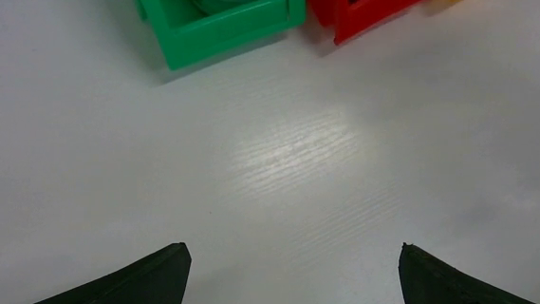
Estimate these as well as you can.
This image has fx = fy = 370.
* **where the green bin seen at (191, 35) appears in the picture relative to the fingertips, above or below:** Above
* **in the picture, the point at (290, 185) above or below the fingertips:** Above
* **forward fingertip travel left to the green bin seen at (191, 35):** 189 mm
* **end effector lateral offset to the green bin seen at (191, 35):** Left 77 mm
